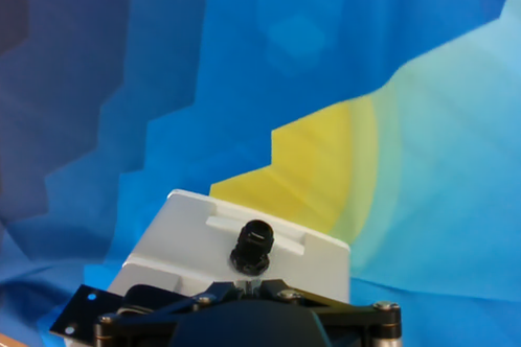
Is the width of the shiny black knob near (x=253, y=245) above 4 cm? no
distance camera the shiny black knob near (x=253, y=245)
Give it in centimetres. Somewhere near 34.8 cm.
